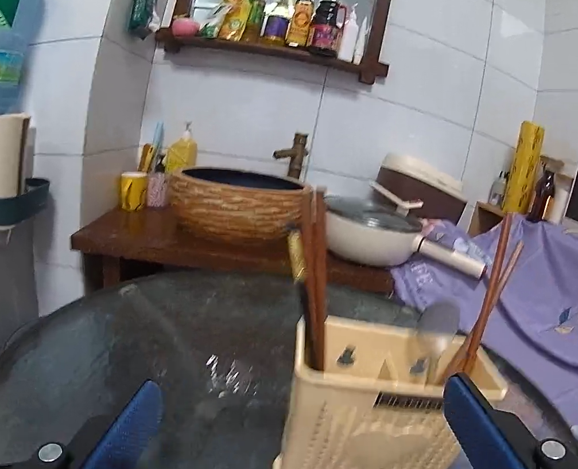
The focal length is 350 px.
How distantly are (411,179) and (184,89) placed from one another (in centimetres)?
79.2

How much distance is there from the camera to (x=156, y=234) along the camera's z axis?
835 millimetres

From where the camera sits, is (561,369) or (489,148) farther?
(489,148)

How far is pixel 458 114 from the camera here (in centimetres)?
117.4

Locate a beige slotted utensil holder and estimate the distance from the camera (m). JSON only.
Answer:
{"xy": [362, 442], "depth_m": 0.195}

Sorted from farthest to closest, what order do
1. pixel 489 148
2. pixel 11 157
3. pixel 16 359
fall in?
1. pixel 489 148
2. pixel 11 157
3. pixel 16 359

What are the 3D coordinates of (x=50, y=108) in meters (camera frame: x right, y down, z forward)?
(-0.596, -0.336, 0.696)

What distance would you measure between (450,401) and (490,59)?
4.816 feet

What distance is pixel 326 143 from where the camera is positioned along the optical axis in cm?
118.2

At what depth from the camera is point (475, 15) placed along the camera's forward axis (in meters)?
1.053

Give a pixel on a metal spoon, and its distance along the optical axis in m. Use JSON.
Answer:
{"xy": [439, 330], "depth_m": 0.239}

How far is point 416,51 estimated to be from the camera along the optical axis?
3.610ft

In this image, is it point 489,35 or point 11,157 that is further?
point 489,35

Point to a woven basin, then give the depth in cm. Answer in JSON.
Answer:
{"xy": [241, 204], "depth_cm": 77.8}

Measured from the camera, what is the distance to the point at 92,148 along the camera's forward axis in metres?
0.786

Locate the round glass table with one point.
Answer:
(104,350)

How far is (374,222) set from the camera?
0.809m

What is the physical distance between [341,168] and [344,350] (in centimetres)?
102.1

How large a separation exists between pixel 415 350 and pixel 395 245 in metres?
0.588

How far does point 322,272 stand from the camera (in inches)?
9.14

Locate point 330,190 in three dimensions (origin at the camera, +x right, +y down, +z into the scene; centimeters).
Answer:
(14.4, -15.5, 122.9)
